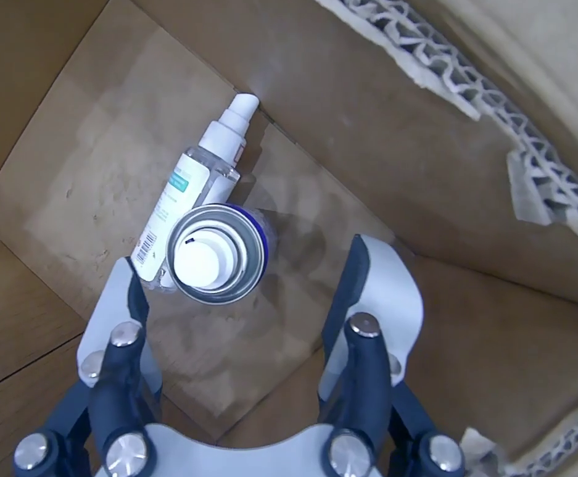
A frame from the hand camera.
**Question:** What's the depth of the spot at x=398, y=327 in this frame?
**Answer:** Approximately 0.089 m

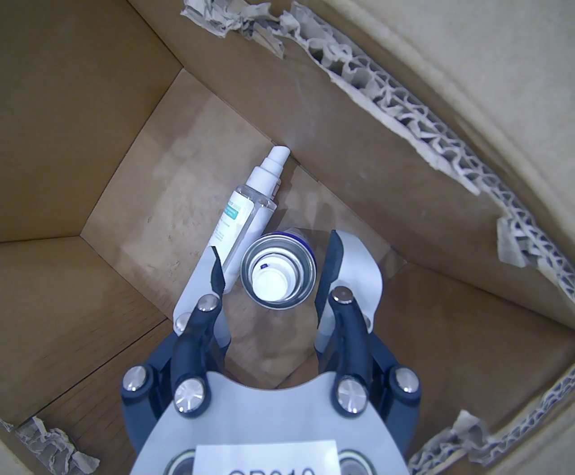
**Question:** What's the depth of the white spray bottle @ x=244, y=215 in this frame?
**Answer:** Approximately 0.177 m

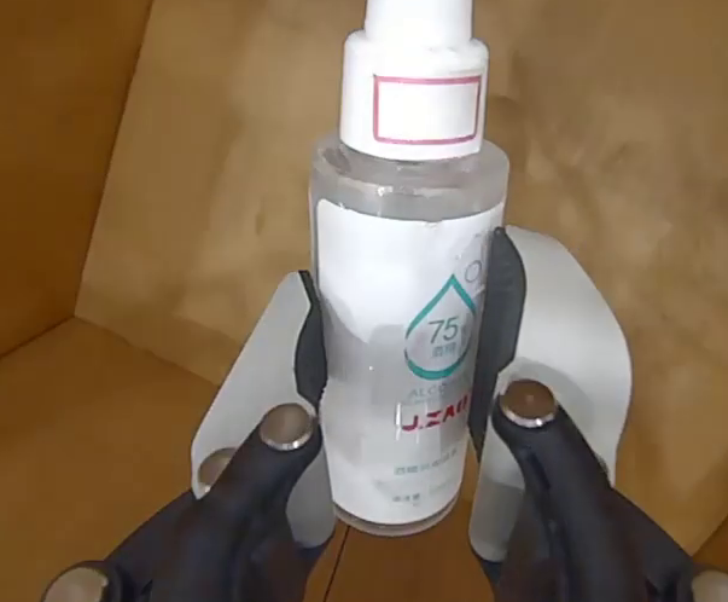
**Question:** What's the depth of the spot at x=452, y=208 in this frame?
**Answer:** Approximately 0.137 m

